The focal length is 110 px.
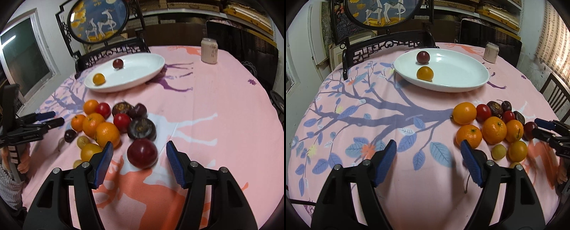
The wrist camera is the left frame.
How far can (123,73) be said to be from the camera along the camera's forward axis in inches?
13.03

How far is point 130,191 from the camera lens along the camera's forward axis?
113 mm

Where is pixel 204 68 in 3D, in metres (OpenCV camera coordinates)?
(0.200, -0.148, 0.276)

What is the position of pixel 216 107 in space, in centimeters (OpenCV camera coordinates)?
(14.2, -1.4, 16.8)

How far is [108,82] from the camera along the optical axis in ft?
1.010

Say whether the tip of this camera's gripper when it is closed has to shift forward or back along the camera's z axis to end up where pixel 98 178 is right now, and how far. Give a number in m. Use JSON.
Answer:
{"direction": "back", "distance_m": 0.065}

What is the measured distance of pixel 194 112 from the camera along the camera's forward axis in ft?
0.574

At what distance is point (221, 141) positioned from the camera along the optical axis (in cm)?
12.5

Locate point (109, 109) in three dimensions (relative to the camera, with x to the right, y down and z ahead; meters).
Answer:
(-0.061, -0.011, 0.208)

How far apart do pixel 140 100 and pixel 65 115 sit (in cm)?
21.6

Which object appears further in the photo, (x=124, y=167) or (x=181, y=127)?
(x=181, y=127)

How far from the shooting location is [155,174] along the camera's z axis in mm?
123

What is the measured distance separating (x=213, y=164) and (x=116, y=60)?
1.282 feet

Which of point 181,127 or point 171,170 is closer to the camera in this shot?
point 171,170

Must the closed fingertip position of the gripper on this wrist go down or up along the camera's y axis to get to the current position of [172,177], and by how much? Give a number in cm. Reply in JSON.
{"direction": "down", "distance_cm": 4.0}

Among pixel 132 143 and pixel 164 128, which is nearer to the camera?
pixel 132 143

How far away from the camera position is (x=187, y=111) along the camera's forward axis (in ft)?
0.591

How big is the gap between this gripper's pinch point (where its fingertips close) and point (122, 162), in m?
0.042

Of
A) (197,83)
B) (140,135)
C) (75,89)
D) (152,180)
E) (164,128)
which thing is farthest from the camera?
(75,89)

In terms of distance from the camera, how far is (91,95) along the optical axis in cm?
29.2

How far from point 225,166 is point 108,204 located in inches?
6.32

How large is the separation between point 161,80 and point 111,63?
0.790 ft

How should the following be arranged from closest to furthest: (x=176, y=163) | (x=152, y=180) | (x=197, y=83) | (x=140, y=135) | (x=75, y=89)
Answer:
(x=176, y=163) → (x=152, y=180) → (x=140, y=135) → (x=197, y=83) → (x=75, y=89)

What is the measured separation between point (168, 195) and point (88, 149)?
0.393 ft

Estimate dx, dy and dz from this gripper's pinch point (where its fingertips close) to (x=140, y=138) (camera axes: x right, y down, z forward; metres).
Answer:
(0.000, -0.006, 0.017)

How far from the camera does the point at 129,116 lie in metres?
0.184

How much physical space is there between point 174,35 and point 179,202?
1.220 m
